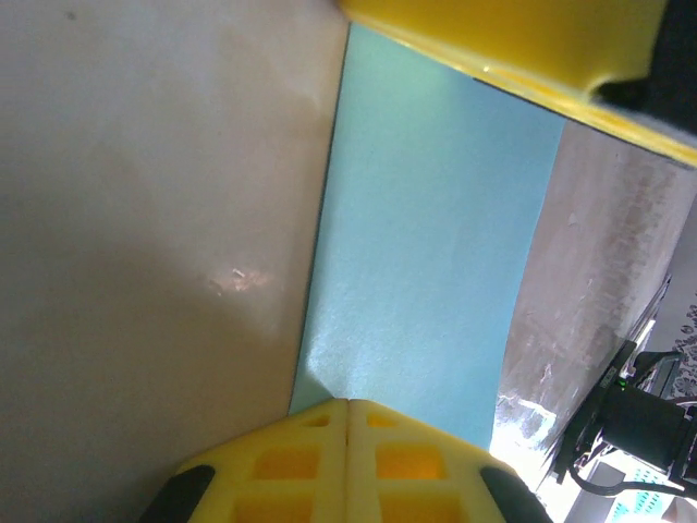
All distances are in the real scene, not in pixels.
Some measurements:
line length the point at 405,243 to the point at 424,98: 2.8 cm
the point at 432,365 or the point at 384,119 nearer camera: the point at 384,119
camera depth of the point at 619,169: 20.4 cm
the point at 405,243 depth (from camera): 9.0 cm
